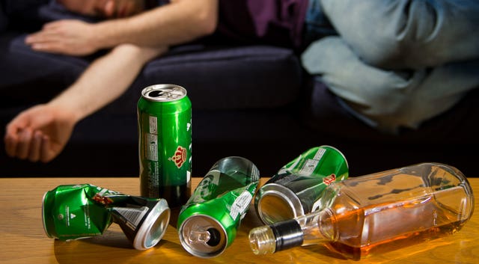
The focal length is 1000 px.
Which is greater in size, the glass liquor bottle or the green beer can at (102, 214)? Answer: the glass liquor bottle
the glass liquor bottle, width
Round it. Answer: approximately 9 cm
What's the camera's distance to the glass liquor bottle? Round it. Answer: approximately 119 cm
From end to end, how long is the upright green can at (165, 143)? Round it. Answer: approximately 16 cm
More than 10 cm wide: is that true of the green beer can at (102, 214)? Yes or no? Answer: no
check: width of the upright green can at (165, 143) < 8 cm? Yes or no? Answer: yes
